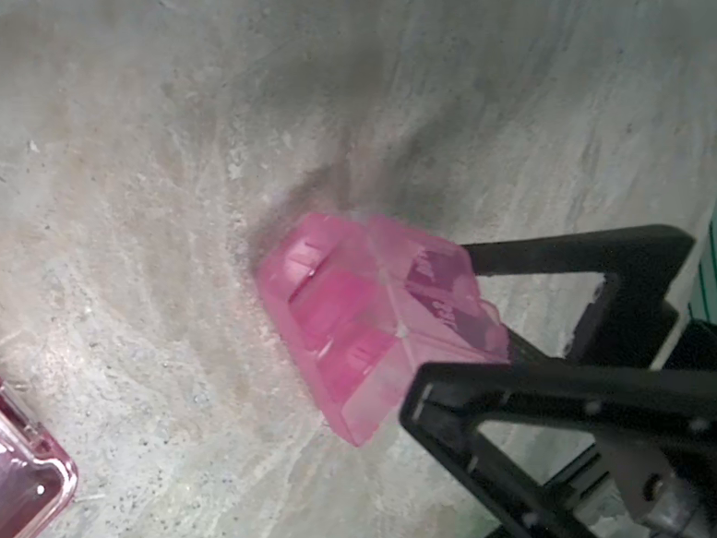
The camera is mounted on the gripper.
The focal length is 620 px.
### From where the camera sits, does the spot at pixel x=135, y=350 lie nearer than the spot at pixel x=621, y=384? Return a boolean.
false

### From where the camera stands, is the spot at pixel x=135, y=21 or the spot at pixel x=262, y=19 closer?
the spot at pixel x=135, y=21

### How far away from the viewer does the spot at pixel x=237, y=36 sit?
18.9 centimetres

